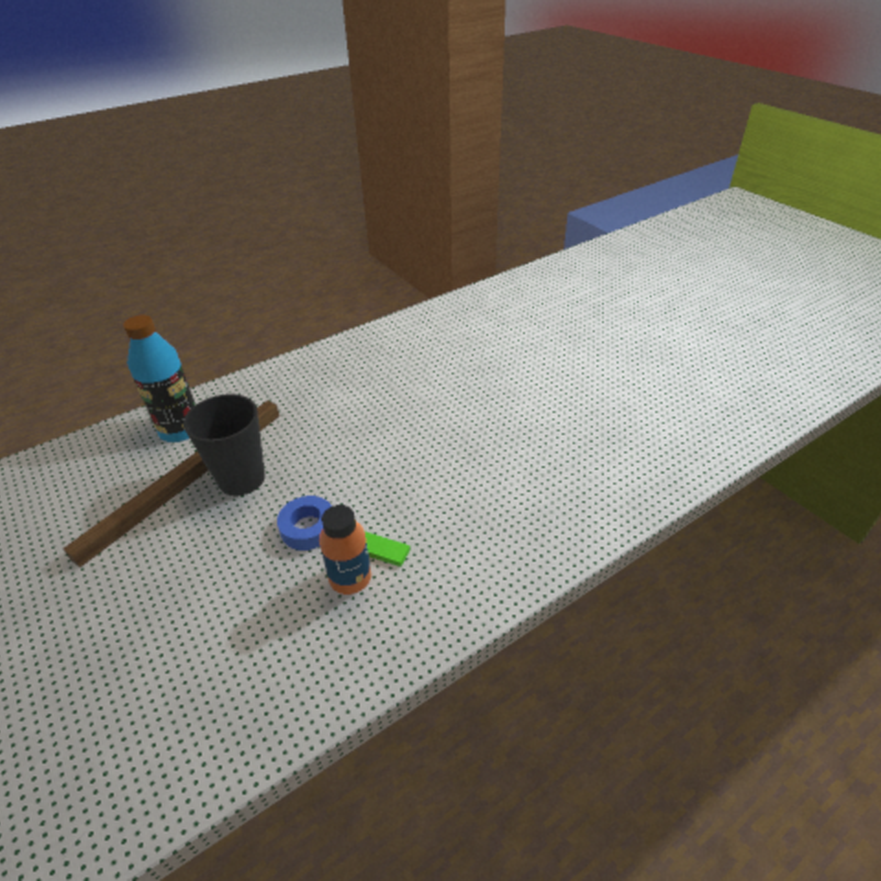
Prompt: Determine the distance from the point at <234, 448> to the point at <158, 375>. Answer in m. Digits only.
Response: 0.146

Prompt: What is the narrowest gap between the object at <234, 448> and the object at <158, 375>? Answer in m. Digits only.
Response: 0.070

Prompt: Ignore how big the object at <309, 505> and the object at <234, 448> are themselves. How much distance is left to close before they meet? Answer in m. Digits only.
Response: 0.057

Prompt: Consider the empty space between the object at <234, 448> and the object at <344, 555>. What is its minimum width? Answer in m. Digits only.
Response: 0.141

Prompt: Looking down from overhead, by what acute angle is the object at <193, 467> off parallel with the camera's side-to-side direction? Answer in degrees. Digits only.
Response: 55

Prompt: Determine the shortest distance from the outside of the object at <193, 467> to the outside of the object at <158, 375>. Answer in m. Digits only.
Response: 0.047

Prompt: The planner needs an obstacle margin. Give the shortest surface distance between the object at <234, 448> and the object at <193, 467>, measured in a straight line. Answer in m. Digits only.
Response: 0.014

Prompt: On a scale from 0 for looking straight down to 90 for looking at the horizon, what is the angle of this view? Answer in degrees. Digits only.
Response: 47

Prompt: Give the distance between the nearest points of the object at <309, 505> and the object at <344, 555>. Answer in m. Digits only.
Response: 0.030

